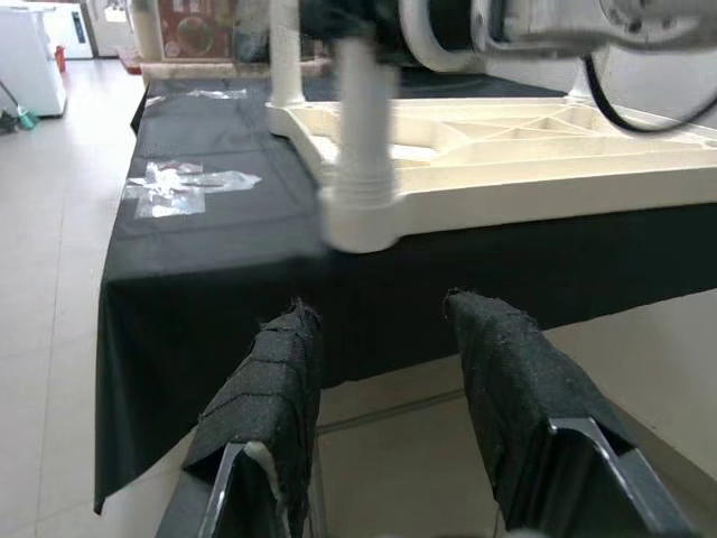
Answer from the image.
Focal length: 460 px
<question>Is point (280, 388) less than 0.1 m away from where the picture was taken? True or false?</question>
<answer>True.</answer>
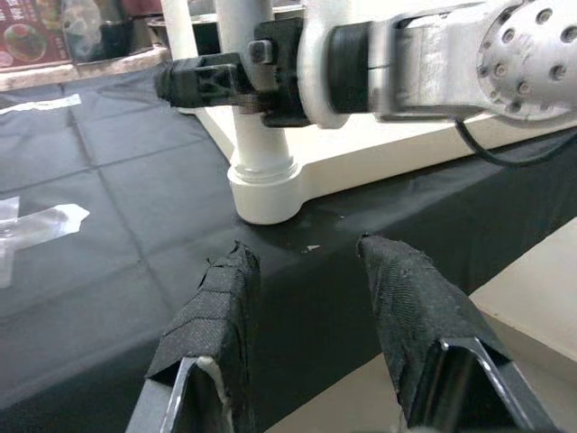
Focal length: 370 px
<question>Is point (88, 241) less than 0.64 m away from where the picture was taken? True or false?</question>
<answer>True.</answer>
